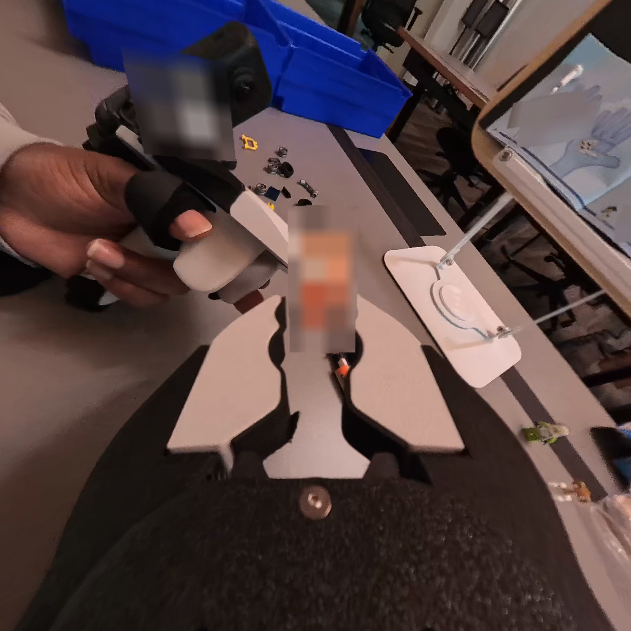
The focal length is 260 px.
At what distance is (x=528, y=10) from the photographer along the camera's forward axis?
3282 millimetres

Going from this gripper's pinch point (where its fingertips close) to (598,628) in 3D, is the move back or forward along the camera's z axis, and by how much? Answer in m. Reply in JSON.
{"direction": "back", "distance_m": 0.105}

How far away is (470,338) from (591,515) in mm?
231

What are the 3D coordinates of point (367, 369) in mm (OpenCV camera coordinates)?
(17, 17, 84)

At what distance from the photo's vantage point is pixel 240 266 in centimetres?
13.4

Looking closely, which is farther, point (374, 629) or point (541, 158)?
point (541, 158)

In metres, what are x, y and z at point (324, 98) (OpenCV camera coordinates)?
(0.017, -0.424, 0.517)

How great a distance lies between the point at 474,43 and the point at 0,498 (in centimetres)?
583.0

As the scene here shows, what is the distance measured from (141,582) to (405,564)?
0.134 ft

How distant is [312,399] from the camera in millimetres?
243

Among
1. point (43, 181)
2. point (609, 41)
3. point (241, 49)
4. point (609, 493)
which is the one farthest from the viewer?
point (609, 493)

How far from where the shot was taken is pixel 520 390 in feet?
1.20

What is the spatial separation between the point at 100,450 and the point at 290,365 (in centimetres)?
14.6

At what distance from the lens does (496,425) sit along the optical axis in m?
0.07

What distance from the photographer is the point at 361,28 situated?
10.720ft

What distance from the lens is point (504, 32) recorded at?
3518 mm

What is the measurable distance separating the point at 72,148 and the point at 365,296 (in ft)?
0.94

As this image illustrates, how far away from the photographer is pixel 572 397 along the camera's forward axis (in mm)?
409

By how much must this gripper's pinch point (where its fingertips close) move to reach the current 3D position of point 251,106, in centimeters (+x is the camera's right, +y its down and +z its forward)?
(-4.5, -14.0, 4.3)

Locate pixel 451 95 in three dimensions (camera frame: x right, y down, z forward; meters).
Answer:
(0.823, -1.333, 1.603)

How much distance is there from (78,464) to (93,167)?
174 millimetres

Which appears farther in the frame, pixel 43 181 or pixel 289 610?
pixel 43 181

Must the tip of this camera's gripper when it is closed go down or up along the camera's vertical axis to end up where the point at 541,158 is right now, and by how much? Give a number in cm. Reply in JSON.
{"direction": "up", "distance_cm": 15.3}

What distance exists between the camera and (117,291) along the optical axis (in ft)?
0.52

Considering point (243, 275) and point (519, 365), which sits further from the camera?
point (519, 365)

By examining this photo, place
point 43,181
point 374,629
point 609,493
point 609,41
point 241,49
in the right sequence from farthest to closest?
point 609,493, point 609,41, point 241,49, point 43,181, point 374,629

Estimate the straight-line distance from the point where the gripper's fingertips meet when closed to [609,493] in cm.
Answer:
47.7
